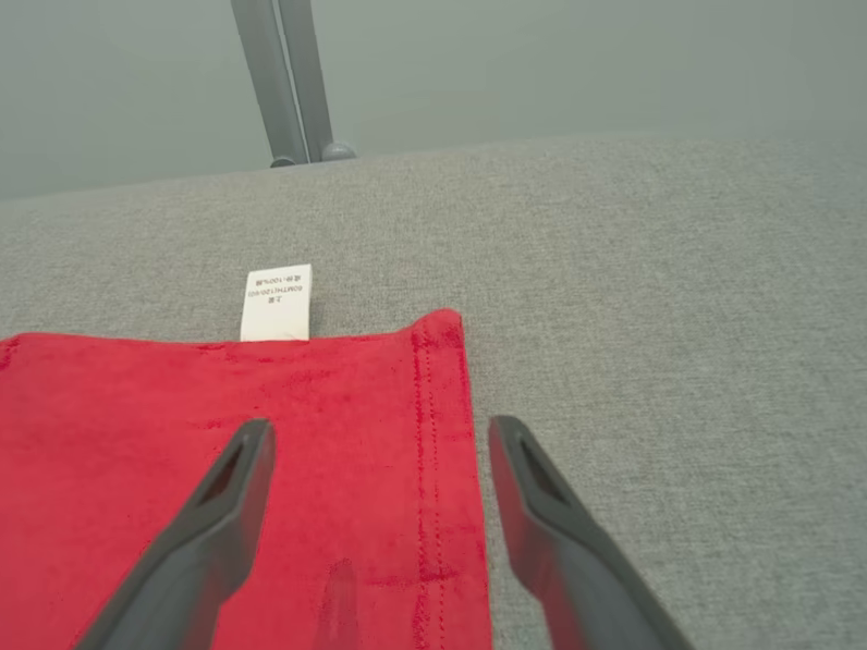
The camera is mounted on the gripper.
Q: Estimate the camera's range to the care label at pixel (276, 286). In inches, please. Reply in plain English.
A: From the lens, the care label at pixel (276, 286) is about 8.7 inches away.
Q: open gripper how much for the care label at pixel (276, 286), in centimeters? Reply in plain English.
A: In reality, the care label at pixel (276, 286) is 2.7 centimeters wide.
